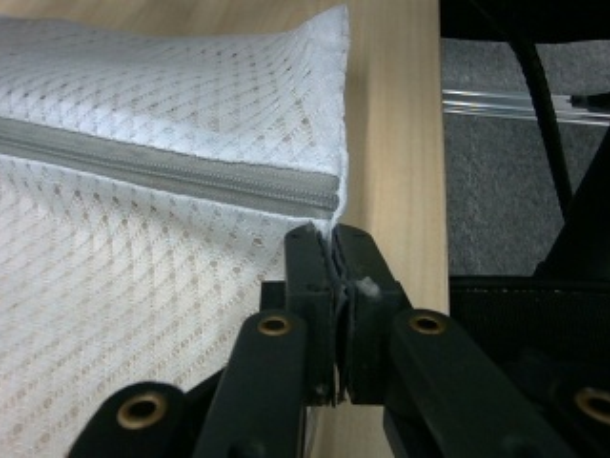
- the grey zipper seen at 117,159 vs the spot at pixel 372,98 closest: The grey zipper seen at 117,159.
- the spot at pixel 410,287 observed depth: 12.6 centimetres.
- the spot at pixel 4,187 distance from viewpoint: 13.5 centimetres.
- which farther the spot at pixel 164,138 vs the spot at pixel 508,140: The spot at pixel 508,140.
